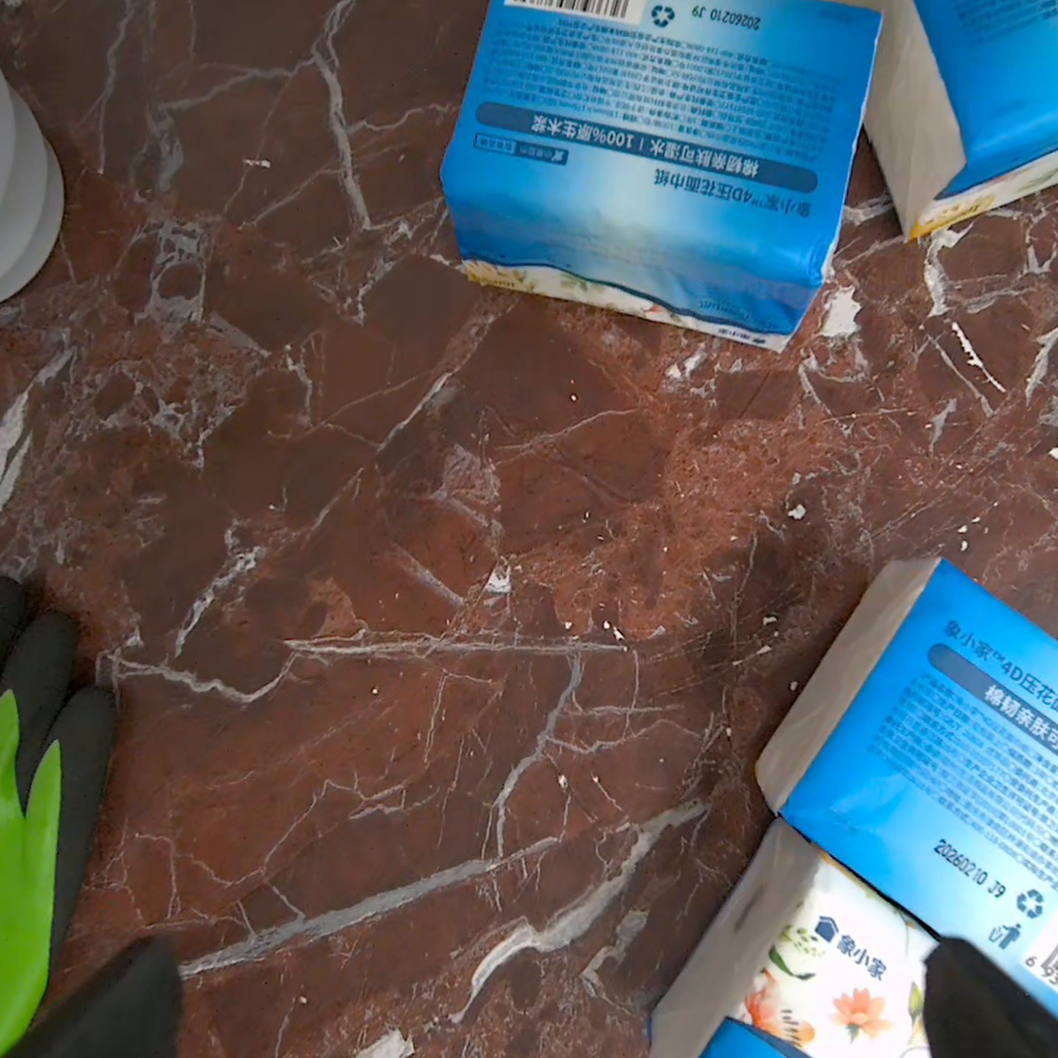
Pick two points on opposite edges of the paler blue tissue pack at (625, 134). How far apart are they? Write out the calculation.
Actual span ~ 12.7 cm
Edge pixels: (466, 97), (846, 185)
Span in pixels = sqrt((846 - 466)**2 + (185 - 97)**2) = 390 px
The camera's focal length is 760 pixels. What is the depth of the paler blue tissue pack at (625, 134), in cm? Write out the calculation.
Depth = focal length * actual span / span in pixels = 760 * 12.7 / 390 = 24.7 cm
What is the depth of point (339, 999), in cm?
30.1
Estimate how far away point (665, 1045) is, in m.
0.254
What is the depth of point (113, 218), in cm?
33.3
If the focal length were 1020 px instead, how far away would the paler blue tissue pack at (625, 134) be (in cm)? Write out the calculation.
Depth = focal length * actual span / span in pixels = 1020 * 12.7 / 390 = 33.2 cm
